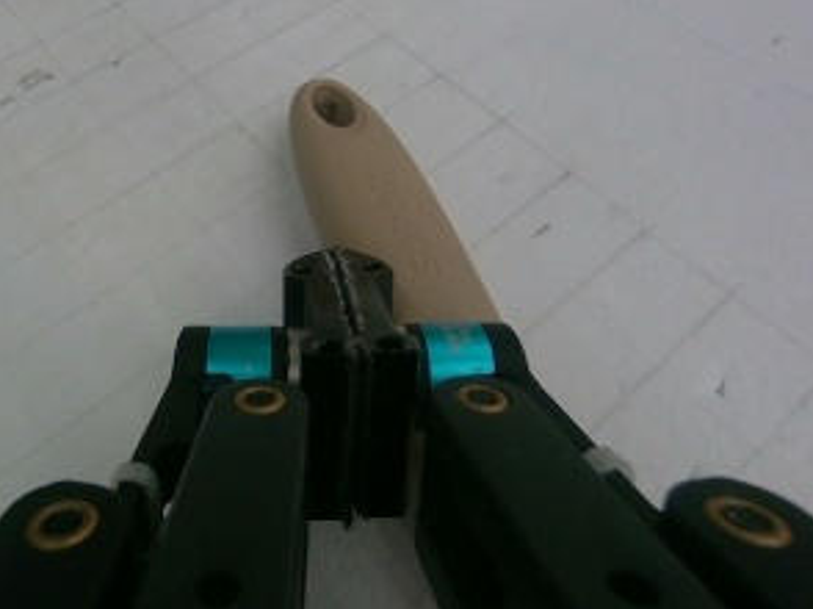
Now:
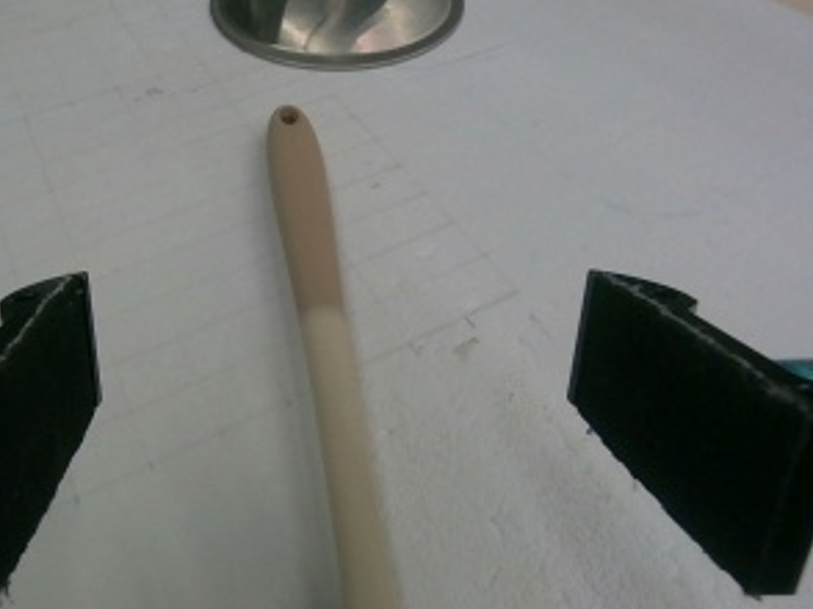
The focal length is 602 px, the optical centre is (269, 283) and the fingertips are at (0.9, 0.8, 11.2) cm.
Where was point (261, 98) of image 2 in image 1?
[250, 61]
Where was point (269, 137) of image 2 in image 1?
[298, 149]
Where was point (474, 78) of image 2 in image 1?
out of view
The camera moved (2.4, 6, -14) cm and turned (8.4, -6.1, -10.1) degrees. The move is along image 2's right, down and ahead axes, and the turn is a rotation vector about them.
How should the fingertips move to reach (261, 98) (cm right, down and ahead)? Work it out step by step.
Same point in image 1: (250, 61)
Lens distortion: small
Corrected for the turn = (250, 61) rotated by (-8.4, 6.1, 10.1) degrees = (344, 161)
Shift in x = 344 − 261 = 83 px
Pixels from centre = 344 − 269 = 75 px
Depth = (focal length × move right − pixels from centre × move ahead) ÷ shift = (602 × 2.4 − 75 × (-14)) ÷ 83 = (1444.8 − (-1050)) ÷ 83 = 2494.8 ÷ 83 = 30.1 cm
Right of the camera = (x − centre x) × depth ÷ focal length = (261 − 269) × 30.1 ÷ 602 = -0.4 cm
Down from the camera = (y − centre y) × depth ÷ focal length = (98 − 283) × 30.1 ÷ 602 = -9.2 cm
Offset = (right, down, depth) − fingertips = (-0.4, -9.2, 30.1) − (0.9, 0.8, 11.2) = (-1.3, -10.0, 18.9) cm
If I closed now, would that point be between the fingertips? no
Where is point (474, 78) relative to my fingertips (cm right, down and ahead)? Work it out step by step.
Same point in image 1: out of view, so can't triangulate
Estimated depth ≈ 30.2 cm
Right of the camera = (x − centre x) × depth ÷ focal length = (474 − 269) × 30.2 ÷ 602 = 10.3 cm
Down from the camera = (y − centre y) × depth ÷ focal length = (78 − 283) × 30.2 ÷ 602 = -10.3 cm
Offset = (right, down, depth) − fingertips = (10.3, -10.3, 30.2) − (0.9, 0.8, 11.2) = (9.4, -11.1, 19.0) cm
If I closed now, would that point be between the fingertips? no
